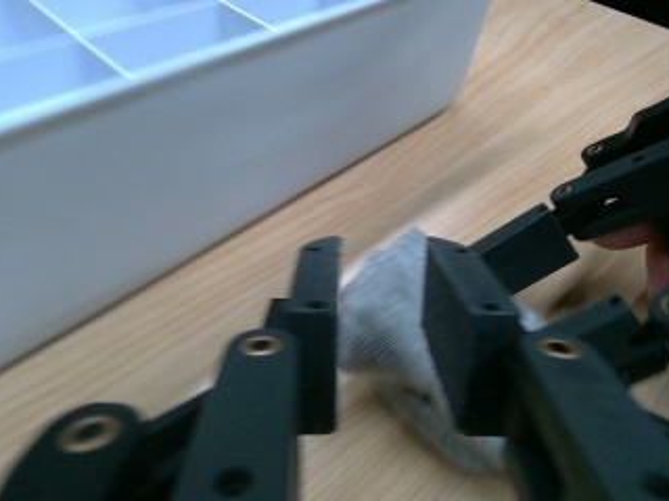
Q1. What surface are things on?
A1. A light wood-grain surface

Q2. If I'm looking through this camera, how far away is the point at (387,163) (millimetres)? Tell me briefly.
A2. 219mm from the camera.

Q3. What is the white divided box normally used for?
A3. It is normally used for storing and sorting small items.

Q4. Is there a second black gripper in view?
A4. Yes, part of another black gripper is visible on the right.

